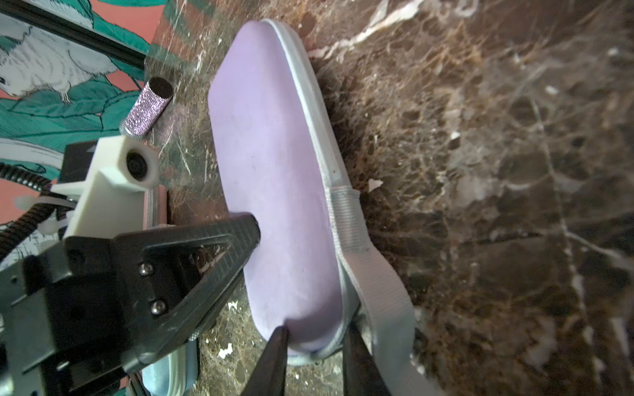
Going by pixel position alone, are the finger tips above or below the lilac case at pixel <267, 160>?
below
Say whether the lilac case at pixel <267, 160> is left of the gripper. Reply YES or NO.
YES
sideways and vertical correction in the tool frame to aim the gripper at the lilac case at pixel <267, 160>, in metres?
0.025 to the left / 0.055 up
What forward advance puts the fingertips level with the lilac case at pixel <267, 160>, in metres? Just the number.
0.051
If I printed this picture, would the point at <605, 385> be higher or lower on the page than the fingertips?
lower
